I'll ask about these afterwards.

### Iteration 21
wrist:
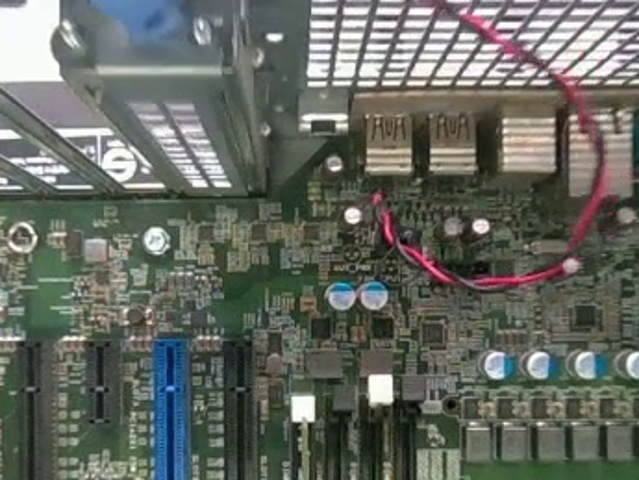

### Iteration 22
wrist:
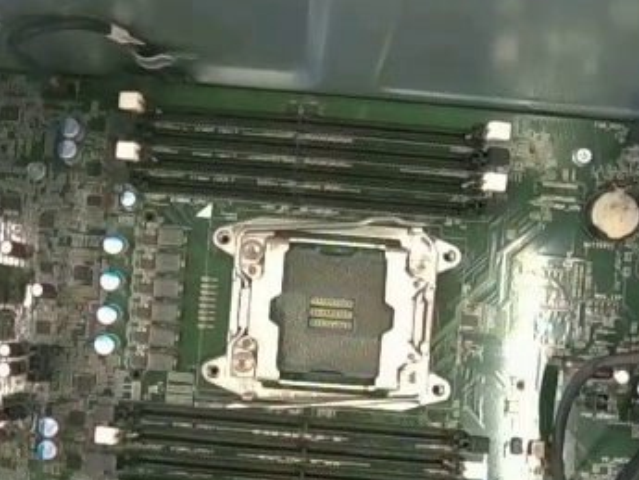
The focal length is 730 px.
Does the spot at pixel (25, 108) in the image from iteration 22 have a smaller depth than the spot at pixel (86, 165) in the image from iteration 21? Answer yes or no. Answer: no
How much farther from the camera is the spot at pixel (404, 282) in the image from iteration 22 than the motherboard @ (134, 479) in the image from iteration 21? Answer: 93 mm
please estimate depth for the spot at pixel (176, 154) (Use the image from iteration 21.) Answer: approx. 170 mm
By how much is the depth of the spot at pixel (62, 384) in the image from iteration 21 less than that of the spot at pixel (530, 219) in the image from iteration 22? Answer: 98 mm
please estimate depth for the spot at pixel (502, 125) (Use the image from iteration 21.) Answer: approx. 200 mm
